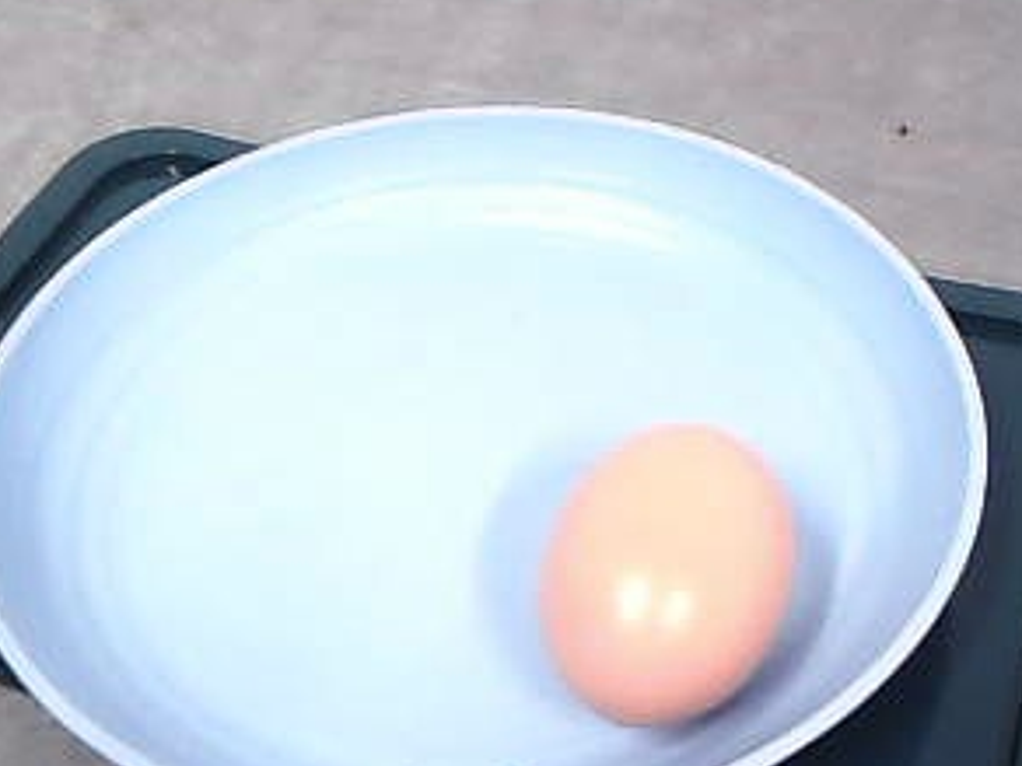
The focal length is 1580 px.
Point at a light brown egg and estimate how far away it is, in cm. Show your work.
Pixel: (673, 557)
Edge pixels: (600, 712), (737, 439)
Apparent span = sqrt((737 - 600)**2 + (712 - 439)**2) = 305 px
Real span ~ 5.4 cm
Distance from the camera = focal length * real span / apparent span = 1580 * 5.4 / 305 = 28.0 cm
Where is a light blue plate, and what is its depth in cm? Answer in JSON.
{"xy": [274, 442], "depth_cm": 34.0}
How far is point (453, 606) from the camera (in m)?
0.308
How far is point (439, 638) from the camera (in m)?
0.303
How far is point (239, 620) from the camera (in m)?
0.308
